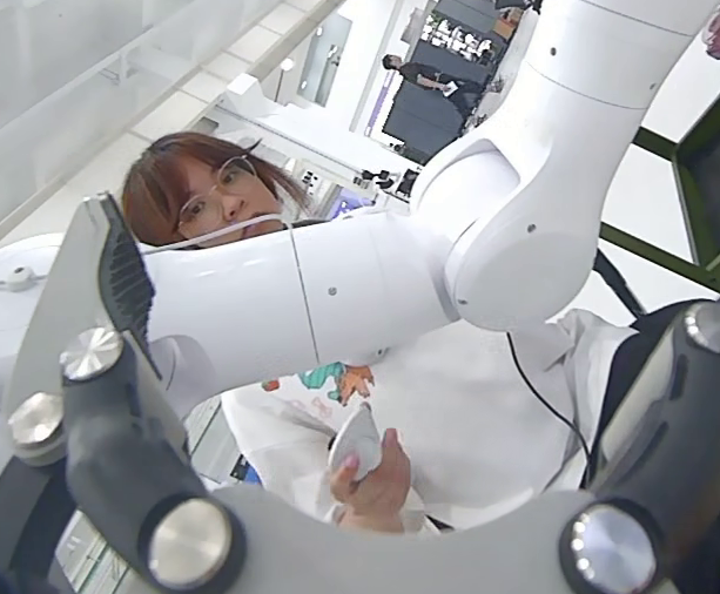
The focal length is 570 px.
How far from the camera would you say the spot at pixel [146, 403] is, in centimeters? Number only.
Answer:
8
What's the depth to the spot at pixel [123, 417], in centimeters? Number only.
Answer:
8
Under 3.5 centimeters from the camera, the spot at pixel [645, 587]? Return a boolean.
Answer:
False
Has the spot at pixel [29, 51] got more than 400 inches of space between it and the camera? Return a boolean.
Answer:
False
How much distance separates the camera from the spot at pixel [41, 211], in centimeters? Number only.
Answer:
507
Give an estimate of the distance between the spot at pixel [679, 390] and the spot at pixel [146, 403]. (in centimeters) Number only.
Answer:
7
